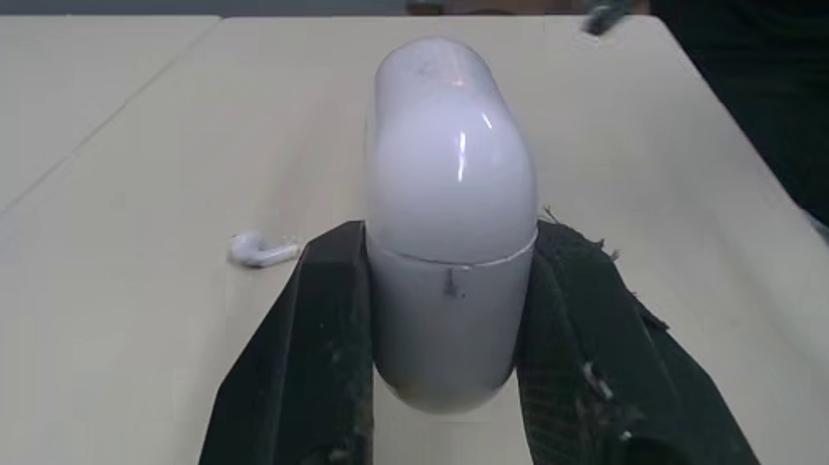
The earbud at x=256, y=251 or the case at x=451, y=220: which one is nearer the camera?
the case
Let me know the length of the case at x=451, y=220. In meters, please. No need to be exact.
0.05m
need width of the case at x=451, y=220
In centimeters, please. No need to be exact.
2cm
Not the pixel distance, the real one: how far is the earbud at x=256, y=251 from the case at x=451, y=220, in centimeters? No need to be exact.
22cm
